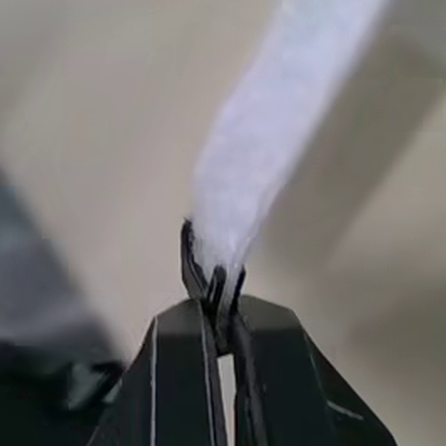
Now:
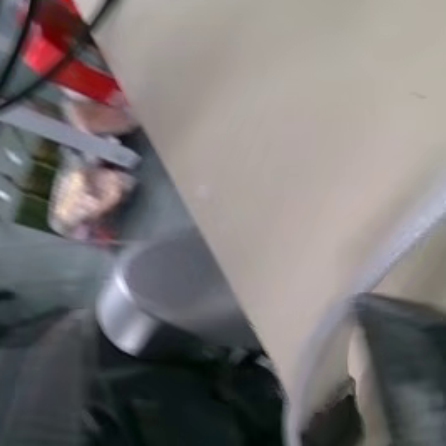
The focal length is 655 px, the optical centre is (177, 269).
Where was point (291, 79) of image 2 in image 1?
[121, 40]
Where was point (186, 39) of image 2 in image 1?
[13, 16]
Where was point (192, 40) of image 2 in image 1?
[20, 17]
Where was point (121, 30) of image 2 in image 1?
out of view
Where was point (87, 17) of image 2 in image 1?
out of view
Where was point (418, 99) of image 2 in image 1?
[244, 40]
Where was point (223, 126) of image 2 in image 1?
[53, 94]
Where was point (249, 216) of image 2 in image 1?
[83, 178]
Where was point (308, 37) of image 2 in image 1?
out of view
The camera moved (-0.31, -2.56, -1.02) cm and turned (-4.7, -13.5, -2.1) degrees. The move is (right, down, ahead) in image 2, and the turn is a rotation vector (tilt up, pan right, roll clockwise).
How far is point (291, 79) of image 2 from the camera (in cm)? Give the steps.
Match in image 1: (121, 40)
Lens distortion: small
Without the rotation = (121, 40) rotated by (4.7, 13.5, 2.1) degrees = (287, -24)
Disparity in y = -24 - 79 = -103 px
Pixels from centre = -24 - 269 = -293 px
Depth = (focal length * move down - pixels from centre * move ahead) / disparity = (655 * (-2.56) - (-293) * (-1.02)) / (-103) = (-1676.8 - 298.86) / (-103) = -1975.66 / (-103) = 19.2 cm
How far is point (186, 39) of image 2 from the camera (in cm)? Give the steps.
Match in image 1: (13, 16)
Lens distortion: small
Without the rotation = (13, 16) rotated by (4.7, 13.5, 2.1) degrees = (178, -43)
Disparity in y = -43 - 39 = -82 px
Pixels from centre = -43 - 269 = -312 px
Depth = (focal length * move down - pixels from centre * move ahead) / disparity = (655 * (-2.56) - (-312) * (-1.02)) / (-82) = (-1676.8 - 318.24) / (-82) = -1995.04 / (-82) = 24.3 cm
